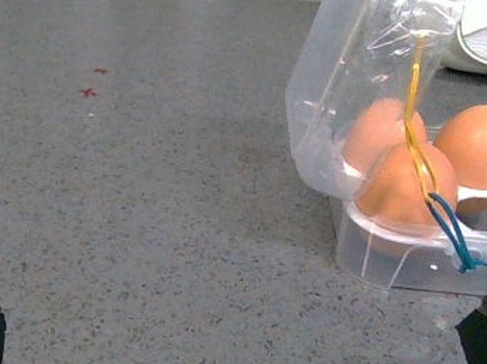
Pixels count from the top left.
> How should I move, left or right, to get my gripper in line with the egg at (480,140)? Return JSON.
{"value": "right"}
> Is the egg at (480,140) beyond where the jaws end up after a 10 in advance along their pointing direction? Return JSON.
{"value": false}
